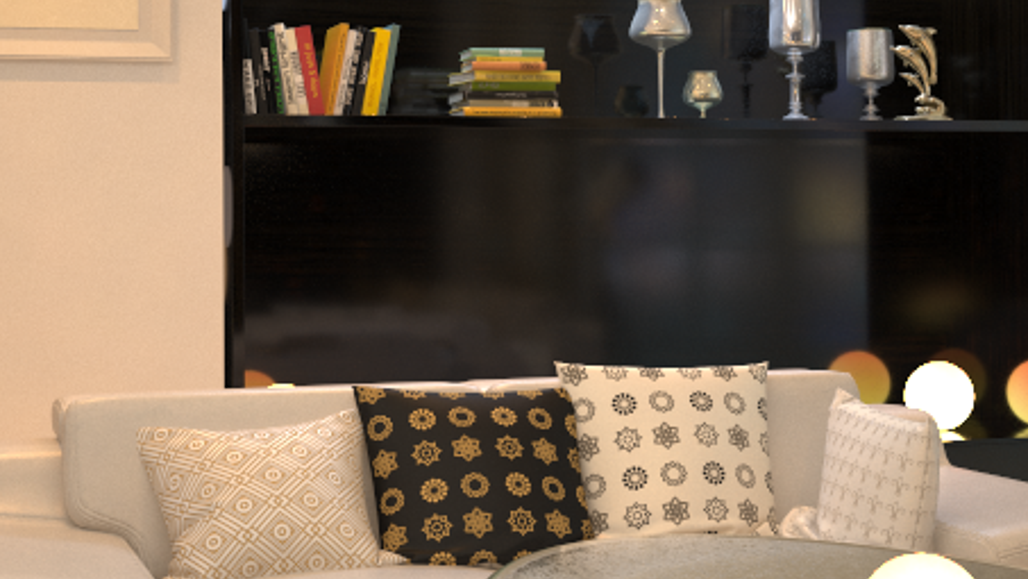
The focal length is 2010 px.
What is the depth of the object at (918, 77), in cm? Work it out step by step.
Edge pixels: (915, 24), (924, 120)
True span ~ 29.3 cm
Span in the image = sqrt((924 - 915)**2 + (120 - 24)**2) = 96 px
Distance from the camera = focal length * true span / span in the image = 2010 * 29.3 / 96 = 613.5 cm
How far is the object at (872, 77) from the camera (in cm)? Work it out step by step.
Edge pixels: (869, 27), (873, 120)
True span ~ 29.5 cm
Span in the image = sqrt((873 - 869)**2 + (120 - 27)**2) = 93 px
Distance from the camera = focal length * true span / span in the image = 2010 * 29.5 / 93 = 637.6 cm
